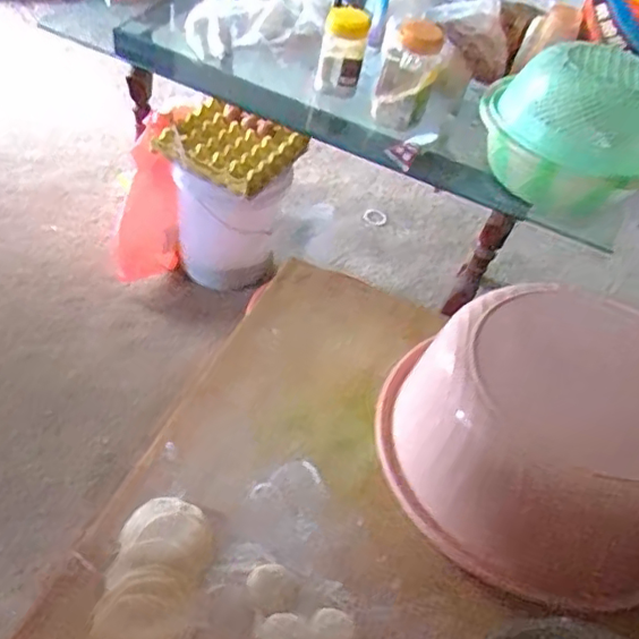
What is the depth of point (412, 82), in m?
1.203
